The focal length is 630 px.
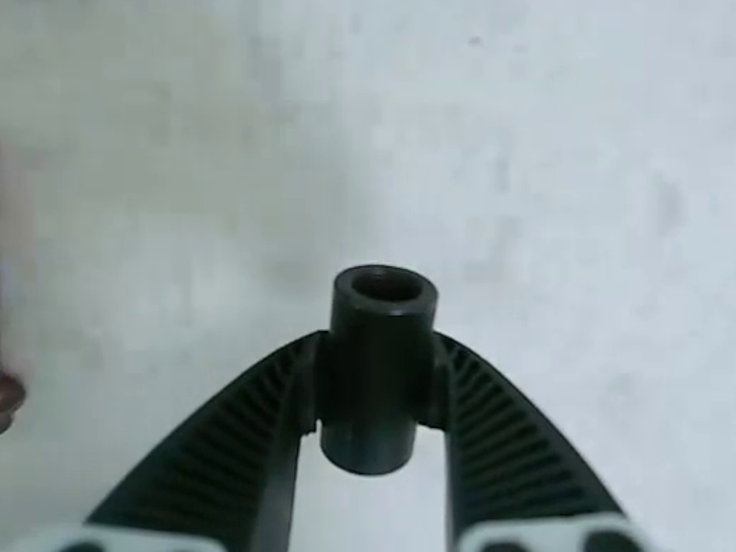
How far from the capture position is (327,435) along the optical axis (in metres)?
0.126

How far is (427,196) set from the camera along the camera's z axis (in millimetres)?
142

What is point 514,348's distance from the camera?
6.18 inches

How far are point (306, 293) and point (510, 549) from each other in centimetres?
9.1

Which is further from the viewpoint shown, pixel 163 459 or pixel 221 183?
pixel 221 183

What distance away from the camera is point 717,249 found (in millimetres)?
142

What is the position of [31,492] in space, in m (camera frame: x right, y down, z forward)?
(-0.096, 0.062, 0.188)

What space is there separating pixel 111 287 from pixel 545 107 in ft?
0.360

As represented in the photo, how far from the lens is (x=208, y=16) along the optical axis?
0.423 feet

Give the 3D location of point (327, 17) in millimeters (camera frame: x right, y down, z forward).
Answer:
(-8, -52, 127)

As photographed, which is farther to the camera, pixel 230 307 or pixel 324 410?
pixel 230 307

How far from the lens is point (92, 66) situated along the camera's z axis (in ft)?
0.442

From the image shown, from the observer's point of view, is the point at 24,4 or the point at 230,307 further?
the point at 230,307

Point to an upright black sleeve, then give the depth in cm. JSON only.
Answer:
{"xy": [376, 394], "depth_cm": 11.7}

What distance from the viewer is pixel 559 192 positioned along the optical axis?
5.49 inches

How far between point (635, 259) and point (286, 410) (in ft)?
0.291

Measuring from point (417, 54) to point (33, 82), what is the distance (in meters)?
0.082

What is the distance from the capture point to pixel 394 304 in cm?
11.2
